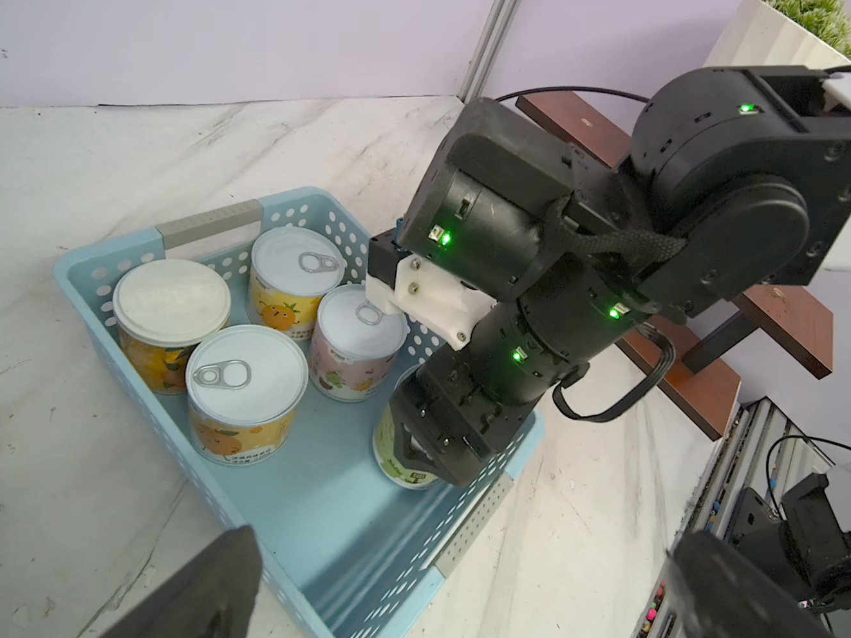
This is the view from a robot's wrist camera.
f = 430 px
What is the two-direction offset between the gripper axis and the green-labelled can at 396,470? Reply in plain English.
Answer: Shift 6.0cm left and 17.3cm down.
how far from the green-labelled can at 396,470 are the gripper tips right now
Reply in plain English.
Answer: 26.4cm, roughly.
